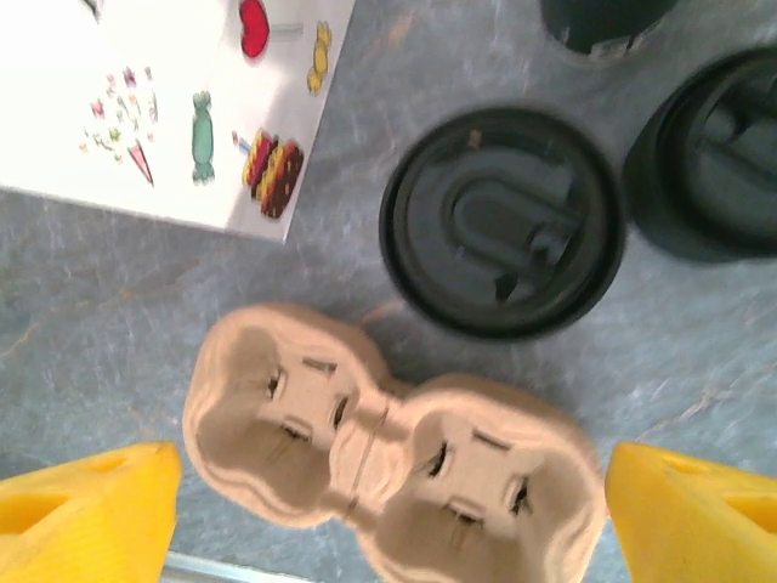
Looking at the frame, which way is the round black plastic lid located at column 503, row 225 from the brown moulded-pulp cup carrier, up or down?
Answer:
up
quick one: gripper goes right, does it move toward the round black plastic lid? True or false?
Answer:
True.
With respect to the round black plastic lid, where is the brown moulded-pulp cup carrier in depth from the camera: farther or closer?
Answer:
farther
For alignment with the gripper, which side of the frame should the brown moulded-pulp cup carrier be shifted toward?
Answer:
left
